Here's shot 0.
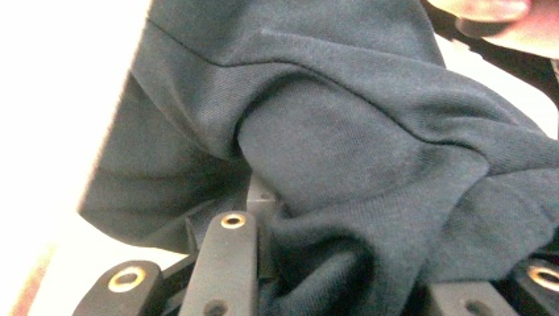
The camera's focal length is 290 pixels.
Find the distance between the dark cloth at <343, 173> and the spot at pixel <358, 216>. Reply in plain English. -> The estimated distance from the spot at pixel <358, 216> to the dark cloth at <343, 173> is 12 mm.
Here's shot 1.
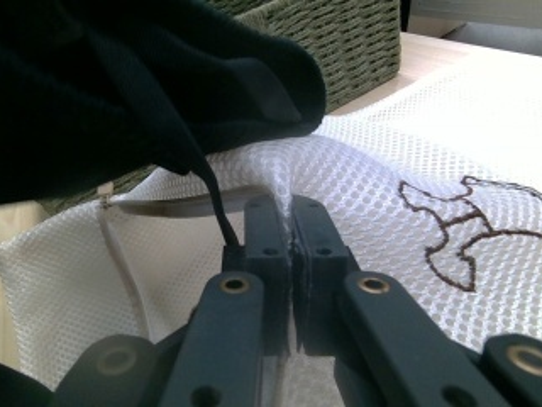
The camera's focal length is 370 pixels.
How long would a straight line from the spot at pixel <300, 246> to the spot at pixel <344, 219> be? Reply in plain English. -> The spot at pixel <344, 219> lies at a distance from the spot at pixel <300, 246> of about 85 mm.
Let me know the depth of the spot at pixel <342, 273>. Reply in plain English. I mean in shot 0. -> The spot at pixel <342, 273> lies at roughly 62 mm from the camera.
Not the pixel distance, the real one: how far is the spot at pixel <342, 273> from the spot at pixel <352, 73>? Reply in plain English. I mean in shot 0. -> A string stretched from the spot at pixel <342, 273> to the spot at pixel <352, 73> would measure 51 mm.
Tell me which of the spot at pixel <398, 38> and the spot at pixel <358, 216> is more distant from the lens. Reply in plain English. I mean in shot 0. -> Of the spot at pixel <398, 38> and the spot at pixel <358, 216>, the more remote from the camera is the spot at pixel <398, 38>.
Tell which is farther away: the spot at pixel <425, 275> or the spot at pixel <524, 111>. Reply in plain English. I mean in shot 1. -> Out of the spot at pixel <425, 275> and the spot at pixel <524, 111>, the one further from the camera is the spot at pixel <524, 111>.
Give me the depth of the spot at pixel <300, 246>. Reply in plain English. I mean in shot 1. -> The camera's distance to the spot at pixel <300, 246> comes out to 87 mm.
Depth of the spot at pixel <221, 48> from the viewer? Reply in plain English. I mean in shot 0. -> The spot at pixel <221, 48> has a depth from the camera of 90 mm.
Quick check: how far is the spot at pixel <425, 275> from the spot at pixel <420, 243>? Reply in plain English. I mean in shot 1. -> The spot at pixel <425, 275> and the spot at pixel <420, 243> sit about 16 mm from each other.
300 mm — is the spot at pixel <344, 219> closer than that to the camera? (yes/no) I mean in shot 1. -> yes
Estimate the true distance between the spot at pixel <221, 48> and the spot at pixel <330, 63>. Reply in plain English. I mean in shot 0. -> The distance separating the spot at pixel <221, 48> and the spot at pixel <330, 63> is roughly 35 mm.
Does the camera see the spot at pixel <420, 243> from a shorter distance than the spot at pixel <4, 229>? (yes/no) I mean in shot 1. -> yes
